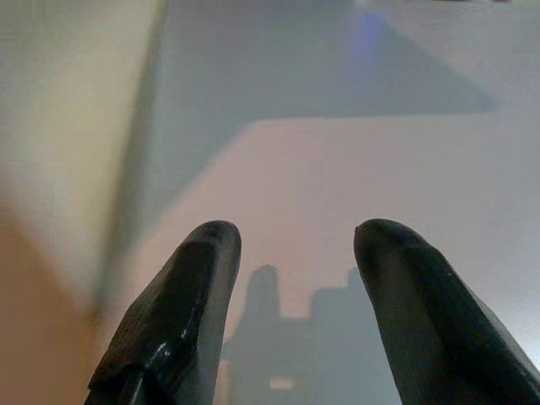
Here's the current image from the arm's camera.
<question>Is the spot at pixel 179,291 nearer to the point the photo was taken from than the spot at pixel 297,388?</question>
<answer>Yes.</answer>
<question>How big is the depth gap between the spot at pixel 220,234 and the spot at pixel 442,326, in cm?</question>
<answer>2.6cm.</answer>
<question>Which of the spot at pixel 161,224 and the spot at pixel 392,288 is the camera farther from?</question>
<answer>The spot at pixel 161,224.</answer>
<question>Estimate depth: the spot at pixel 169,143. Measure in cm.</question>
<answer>25.6cm.</answer>
